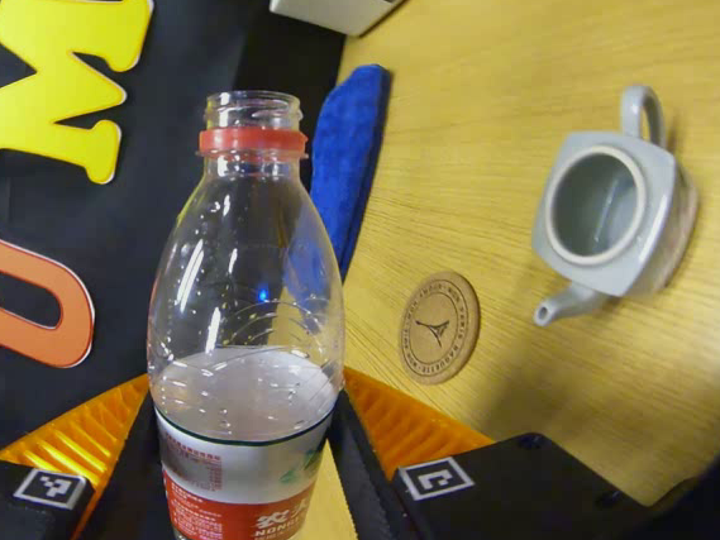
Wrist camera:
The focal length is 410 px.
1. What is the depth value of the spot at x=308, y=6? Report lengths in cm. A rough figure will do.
42 centimetres
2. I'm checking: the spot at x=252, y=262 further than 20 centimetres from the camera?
No
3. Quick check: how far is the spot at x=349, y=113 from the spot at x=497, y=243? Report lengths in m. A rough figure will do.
0.31 metres
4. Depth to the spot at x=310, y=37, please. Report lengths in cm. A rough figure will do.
51 centimetres
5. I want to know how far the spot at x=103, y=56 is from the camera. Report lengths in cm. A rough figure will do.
41 centimetres
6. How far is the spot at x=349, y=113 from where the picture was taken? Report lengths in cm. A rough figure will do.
47 centimetres
